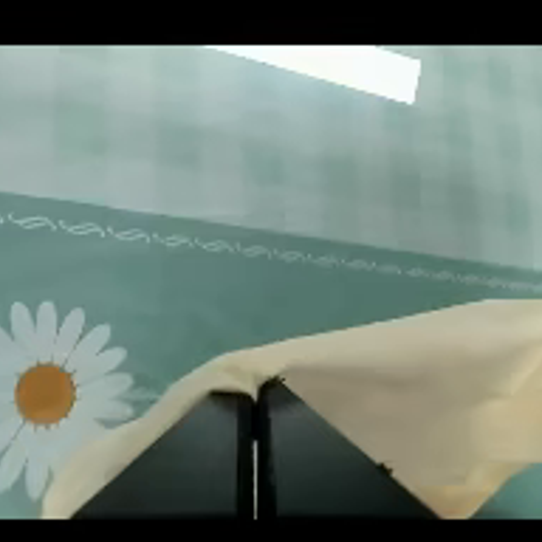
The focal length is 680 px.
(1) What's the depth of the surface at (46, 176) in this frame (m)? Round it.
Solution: About 0.47 m
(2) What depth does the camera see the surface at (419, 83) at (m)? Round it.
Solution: About 0.70 m
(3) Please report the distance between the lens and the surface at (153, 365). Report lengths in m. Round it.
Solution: About 0.47 m
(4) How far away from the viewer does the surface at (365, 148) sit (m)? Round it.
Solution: About 0.63 m
